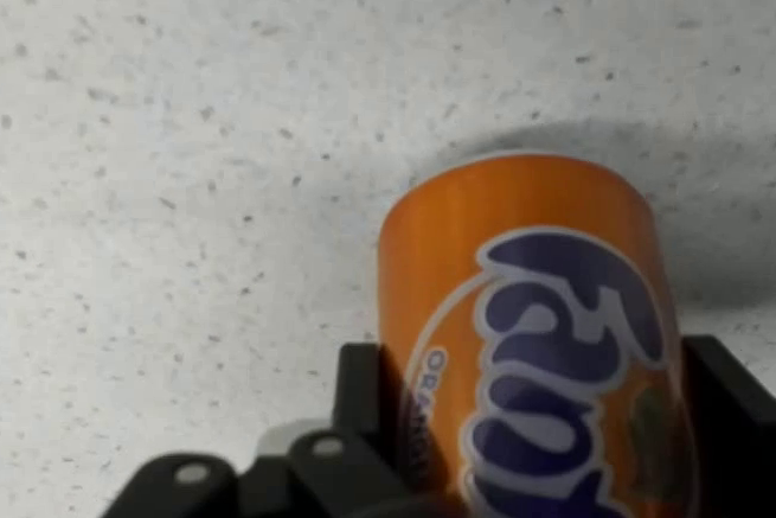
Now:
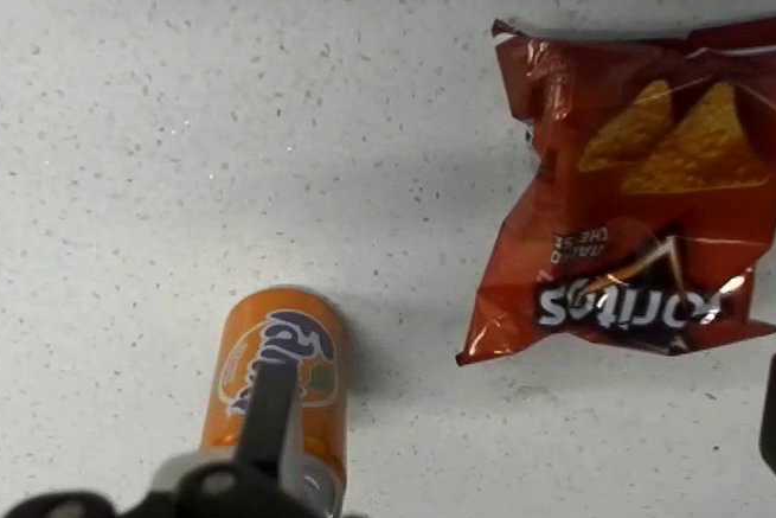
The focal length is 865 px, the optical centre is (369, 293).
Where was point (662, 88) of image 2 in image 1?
out of view
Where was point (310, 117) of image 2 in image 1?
out of view
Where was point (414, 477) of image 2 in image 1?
hidden
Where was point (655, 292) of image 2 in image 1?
out of view
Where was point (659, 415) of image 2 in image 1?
out of view
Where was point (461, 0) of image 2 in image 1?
out of view
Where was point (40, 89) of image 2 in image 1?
out of view
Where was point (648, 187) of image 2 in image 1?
out of view
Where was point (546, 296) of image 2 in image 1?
out of view
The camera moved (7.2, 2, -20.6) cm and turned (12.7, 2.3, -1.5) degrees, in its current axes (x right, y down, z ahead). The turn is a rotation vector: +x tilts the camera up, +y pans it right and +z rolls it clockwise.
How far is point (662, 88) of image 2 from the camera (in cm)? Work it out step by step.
In image 1: out of view, so can't triangulate
Estimated depth ≈ 28.8 cm
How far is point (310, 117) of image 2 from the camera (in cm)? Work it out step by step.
In image 1: out of view, so can't triangulate
Estimated depth ≈ 34.3 cm
